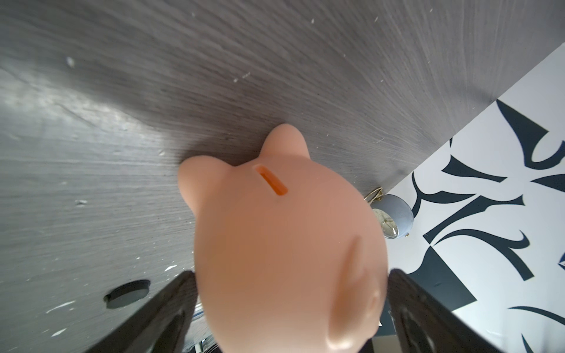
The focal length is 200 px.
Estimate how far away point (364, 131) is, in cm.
20.5
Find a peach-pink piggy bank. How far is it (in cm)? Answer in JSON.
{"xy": [291, 250], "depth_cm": 7.6}
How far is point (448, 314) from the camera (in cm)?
6.7
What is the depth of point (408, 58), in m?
0.154
